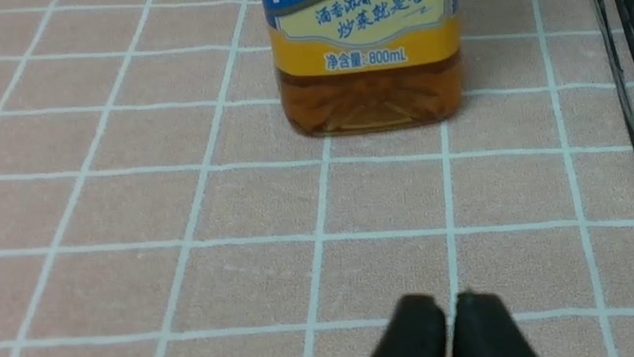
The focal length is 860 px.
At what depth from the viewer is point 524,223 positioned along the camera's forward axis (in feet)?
1.006

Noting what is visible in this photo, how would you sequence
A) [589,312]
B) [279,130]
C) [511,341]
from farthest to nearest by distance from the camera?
[279,130]
[589,312]
[511,341]

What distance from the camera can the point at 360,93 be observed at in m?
0.339

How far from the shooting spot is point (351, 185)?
0.331 m

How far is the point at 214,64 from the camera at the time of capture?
396 millimetres

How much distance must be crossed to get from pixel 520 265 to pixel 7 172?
0.673 ft

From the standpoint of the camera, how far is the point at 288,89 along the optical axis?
1.113 feet

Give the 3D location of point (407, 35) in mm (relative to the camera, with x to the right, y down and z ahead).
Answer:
(34, -54, 320)

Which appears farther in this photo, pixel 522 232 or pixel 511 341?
pixel 522 232

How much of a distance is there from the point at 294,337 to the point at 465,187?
0.088 meters

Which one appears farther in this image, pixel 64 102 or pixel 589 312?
pixel 64 102

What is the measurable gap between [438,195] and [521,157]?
0.125ft

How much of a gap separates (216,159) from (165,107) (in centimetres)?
4.3

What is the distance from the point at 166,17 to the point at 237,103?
0.079 meters

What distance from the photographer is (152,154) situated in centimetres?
35.8

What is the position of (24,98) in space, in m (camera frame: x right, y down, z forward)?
(-0.126, -0.035, 0.393)

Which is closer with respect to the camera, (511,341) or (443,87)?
(511,341)

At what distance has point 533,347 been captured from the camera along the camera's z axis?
0.270 m

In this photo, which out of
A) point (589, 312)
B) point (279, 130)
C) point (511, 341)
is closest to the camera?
point (511, 341)

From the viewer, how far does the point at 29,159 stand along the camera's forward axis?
36.3 cm

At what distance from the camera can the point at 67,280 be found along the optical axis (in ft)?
1.035

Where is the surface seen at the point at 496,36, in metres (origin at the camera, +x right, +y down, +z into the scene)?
(0.083, -0.066, 0.388)

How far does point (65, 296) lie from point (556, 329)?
0.166 metres
